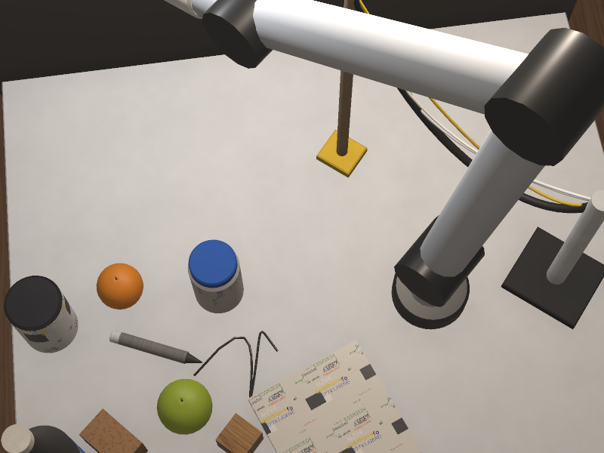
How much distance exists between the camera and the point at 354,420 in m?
1.413

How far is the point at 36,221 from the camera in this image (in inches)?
60.36

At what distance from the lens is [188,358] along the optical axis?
1442 mm

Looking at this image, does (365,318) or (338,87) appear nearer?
(365,318)

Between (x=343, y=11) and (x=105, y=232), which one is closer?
(x=343, y=11)

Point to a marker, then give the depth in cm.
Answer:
(152, 347), 144.5 cm

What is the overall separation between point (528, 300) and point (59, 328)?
2.051 feet

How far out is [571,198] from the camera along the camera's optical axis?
1.541 meters

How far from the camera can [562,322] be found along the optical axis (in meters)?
1.465

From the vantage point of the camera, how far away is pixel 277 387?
1430mm

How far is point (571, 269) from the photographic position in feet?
4.697

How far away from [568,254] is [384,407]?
0.309 meters

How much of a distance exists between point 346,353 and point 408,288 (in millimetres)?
132

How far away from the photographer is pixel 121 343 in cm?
145.3

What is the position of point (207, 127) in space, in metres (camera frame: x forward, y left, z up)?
(1.587, 0.138, 0.144)

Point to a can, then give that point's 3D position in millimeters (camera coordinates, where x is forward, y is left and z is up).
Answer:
(41, 314), at (1366, 328, -111)

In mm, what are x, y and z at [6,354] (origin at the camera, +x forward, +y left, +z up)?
(2250, 612, -265)

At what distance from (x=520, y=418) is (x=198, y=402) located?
42.2 centimetres

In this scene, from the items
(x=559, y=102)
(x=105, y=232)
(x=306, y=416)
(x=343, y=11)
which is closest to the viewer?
(x=559, y=102)
